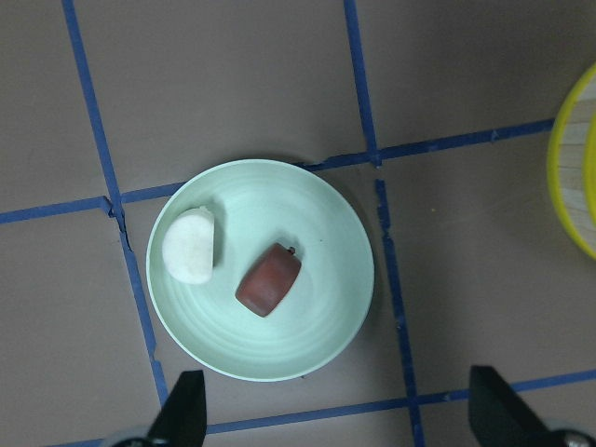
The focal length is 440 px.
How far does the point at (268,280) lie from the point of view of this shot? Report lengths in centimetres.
35.4 cm
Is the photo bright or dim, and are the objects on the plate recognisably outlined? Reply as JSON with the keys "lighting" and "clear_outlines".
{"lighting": "dim", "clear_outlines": true}
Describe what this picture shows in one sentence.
A pale round plate holding a white object and a reddish-brown object sits on a grey surface with blue lines, with part of a round yellow item at the right edge and dark gripper parts at the bottom.
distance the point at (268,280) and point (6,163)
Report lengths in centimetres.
24.7 cm
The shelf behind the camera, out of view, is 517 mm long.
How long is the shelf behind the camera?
517 mm
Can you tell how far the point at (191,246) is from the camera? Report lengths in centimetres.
36.2 cm
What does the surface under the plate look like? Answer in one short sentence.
It is a grey surface crossed by blue lines that form a grid.
